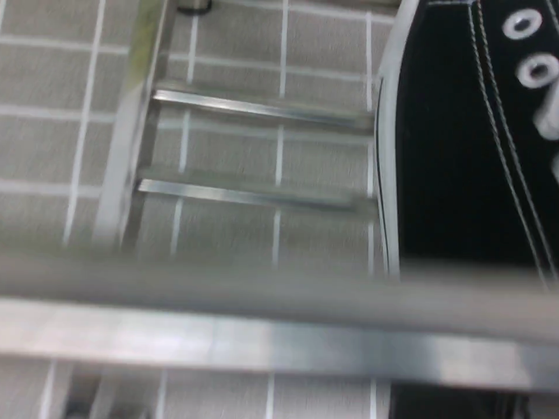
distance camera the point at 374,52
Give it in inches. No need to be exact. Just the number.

12

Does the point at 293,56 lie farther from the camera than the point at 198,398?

Yes.

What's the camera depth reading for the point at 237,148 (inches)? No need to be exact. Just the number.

11

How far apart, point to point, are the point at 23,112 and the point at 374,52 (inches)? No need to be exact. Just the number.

8

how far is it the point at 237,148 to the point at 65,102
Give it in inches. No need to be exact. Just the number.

4

